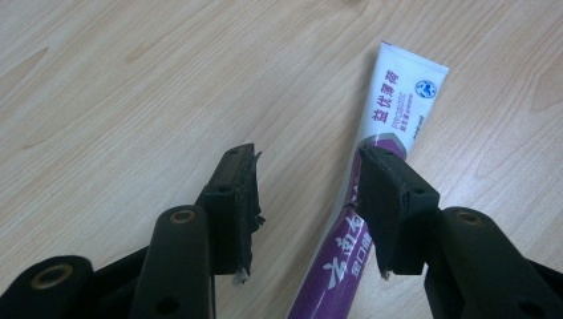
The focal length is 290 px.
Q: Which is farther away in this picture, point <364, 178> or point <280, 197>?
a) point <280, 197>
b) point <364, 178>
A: a
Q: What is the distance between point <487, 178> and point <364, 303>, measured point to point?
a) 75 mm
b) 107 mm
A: b
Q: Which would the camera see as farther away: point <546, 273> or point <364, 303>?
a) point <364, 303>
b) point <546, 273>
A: a
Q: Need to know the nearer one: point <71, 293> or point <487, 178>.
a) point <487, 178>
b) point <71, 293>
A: b
